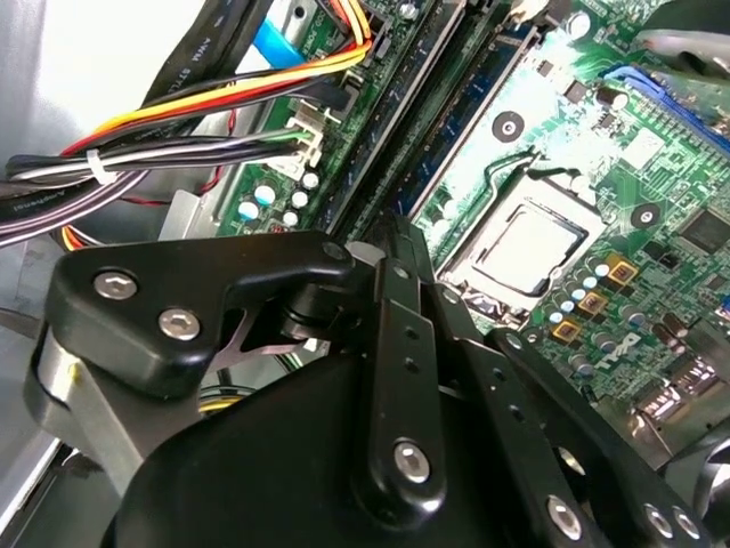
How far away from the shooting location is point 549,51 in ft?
0.509

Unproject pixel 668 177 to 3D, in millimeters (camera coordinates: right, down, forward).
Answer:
(124, -38, 181)

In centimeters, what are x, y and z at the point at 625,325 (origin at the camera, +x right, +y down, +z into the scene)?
(12.9, 2.7, 22.1)

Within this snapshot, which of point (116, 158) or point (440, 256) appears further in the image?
point (440, 256)

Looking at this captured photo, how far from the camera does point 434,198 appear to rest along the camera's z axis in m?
0.182

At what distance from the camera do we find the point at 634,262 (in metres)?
0.202

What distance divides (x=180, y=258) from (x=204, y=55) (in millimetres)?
54

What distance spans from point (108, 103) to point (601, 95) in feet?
0.612

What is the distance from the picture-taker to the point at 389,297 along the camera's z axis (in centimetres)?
10.8

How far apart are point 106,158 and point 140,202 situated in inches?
3.33

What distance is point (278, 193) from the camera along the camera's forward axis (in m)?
0.174

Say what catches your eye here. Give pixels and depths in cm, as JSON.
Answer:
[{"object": "blue-green ram stick", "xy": [464, 104], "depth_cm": 15.9}]

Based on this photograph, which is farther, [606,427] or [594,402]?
[594,402]

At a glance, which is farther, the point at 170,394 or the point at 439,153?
the point at 439,153

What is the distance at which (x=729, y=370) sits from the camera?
0.705 feet

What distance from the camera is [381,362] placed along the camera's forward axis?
0.264 ft

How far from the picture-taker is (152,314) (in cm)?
7.0

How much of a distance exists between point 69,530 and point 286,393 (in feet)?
0.635
